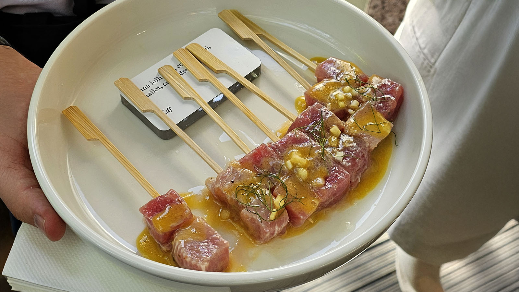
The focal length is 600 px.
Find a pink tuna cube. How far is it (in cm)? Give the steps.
Pixel: (165, 216)
Edges: (158, 242), (174, 190)
Span in the image = √((174 - 158)² + (242 - 190)²) = 54 px
Actual span ≈ 3.2 cm
Distance = focal length · actual span / span in the image = 600 · 3.2 / 54 = 35.6 cm
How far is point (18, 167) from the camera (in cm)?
37.2
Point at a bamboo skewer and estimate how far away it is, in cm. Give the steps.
Pixel: (235, 76)
Edges: (188, 44), (295, 118)
Span in the image = √((295 - 188)² + (118 - 44)²) = 130 px
Actual span ≈ 9.3 cm
Distance = focal length · actual span / span in the image = 600 · 9.3 / 130 = 42.9 cm
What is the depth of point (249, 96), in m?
0.433
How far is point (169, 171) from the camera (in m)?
0.392
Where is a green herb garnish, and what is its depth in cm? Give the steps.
Pixel: (264, 195)
Edges: (235, 194), (302, 198)
Span in the image = √((302 - 235)² + (198 - 194)²) = 67 px
Actual span ≈ 4.1 cm
Distance = focal length · actual span / span in the image = 600 · 4.1 / 67 = 36.7 cm
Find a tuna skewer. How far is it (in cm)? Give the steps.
Pixel: (167, 213)
Edges: (67, 107), (222, 271)
Span in the image = √((222 - 67)² + (271 - 107)²) = 226 px
Actual span ≈ 13.1 cm
Distance = focal length · actual span / span in the image = 600 · 13.1 / 226 = 34.8 cm
